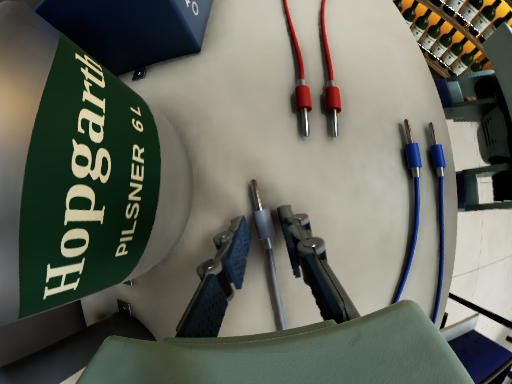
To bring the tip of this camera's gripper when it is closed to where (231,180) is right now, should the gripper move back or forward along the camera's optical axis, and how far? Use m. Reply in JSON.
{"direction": "forward", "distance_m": 0.037}

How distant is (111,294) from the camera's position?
21.2 cm

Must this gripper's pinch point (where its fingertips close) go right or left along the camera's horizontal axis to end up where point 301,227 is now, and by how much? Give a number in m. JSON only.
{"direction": "right", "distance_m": 0.025}

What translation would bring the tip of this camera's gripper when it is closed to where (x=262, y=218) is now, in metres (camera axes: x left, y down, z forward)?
(0.001, -0.010, 0.014)

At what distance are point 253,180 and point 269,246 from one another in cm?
6.2

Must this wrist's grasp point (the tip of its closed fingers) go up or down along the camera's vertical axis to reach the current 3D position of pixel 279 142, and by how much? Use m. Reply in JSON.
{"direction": "up", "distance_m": 0.083}

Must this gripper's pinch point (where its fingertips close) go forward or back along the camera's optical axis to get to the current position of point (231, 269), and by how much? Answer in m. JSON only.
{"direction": "back", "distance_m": 0.050}

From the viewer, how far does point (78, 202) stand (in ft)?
0.225

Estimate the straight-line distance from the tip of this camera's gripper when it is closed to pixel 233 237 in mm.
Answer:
32

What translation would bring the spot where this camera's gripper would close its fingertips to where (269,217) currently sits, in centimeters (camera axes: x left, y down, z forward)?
(-0.6, -1.1, 1.8)

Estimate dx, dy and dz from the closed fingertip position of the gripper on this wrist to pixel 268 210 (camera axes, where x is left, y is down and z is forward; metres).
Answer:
(-0.005, -0.017, 0.019)

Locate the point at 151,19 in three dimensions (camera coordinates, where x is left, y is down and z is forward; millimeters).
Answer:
(117, -193, 151)

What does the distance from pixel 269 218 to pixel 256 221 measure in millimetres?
12

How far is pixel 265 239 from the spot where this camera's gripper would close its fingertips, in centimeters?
1.8

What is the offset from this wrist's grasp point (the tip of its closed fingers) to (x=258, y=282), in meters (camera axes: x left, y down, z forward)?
(0.004, 0.057, 0.025)

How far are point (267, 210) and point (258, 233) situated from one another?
0.022 meters

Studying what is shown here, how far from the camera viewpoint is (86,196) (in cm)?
7.3

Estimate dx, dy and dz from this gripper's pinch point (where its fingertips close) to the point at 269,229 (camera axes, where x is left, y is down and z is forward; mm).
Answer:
(-5, 0, 14)

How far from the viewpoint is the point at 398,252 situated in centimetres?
17.5

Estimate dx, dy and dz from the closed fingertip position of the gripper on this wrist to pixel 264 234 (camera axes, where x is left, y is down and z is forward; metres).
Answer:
(-0.001, 0.004, 0.013)
